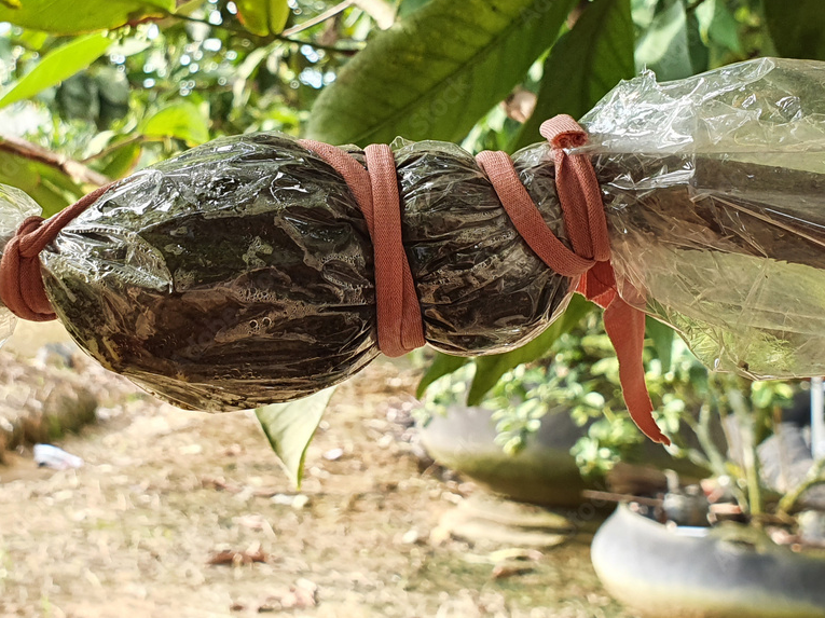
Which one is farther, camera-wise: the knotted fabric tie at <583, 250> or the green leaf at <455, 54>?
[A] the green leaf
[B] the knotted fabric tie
A
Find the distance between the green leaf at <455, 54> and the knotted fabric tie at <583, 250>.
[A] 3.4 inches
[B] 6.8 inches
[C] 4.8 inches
C
